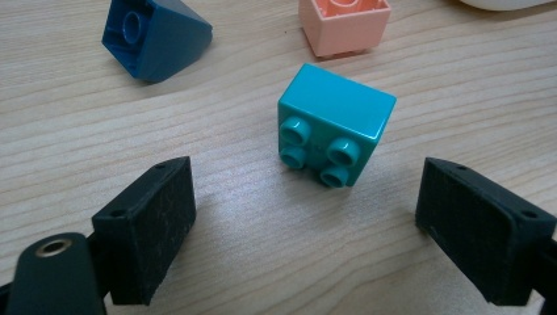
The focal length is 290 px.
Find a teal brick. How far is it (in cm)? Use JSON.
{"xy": [335, 125], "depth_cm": 8.3}
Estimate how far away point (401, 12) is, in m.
0.157
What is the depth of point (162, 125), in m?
0.121
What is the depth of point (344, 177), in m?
0.096
